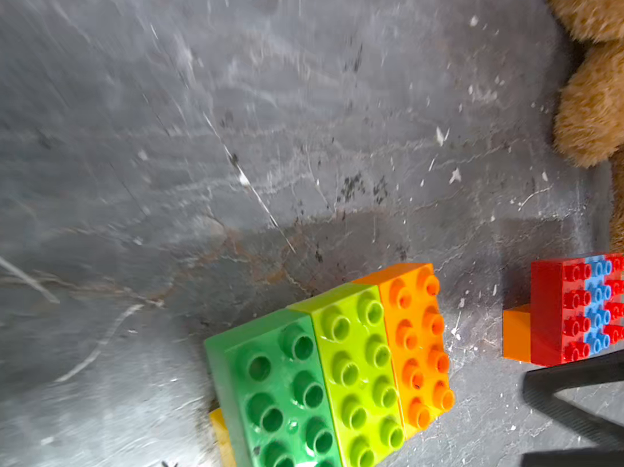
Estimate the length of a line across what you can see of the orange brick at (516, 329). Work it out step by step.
Real span: about 3.4 cm
Edges: (516, 307), (516, 360)
Span in the image = 360 - 307 = 53 px
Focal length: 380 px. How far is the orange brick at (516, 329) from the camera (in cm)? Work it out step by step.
Distance from the camera = focal length * real span / span in the image = 380 * 3.4 / 53 = 24.4 cm
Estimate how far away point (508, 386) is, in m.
0.279
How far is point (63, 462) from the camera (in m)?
0.124
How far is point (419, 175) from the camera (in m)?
0.214
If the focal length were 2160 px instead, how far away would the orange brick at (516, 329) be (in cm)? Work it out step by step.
Distance from the camera = focal length * real span / span in the image = 2160 * 3.4 / 53 = 138.6 cm
